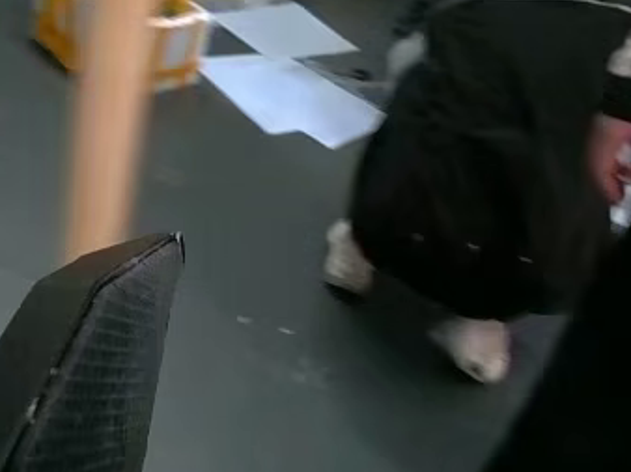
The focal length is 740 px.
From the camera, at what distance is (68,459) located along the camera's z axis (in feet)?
0.228

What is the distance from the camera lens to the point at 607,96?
26.80 inches

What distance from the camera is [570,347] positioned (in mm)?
793

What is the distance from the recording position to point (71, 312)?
7.7 centimetres

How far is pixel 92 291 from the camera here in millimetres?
80
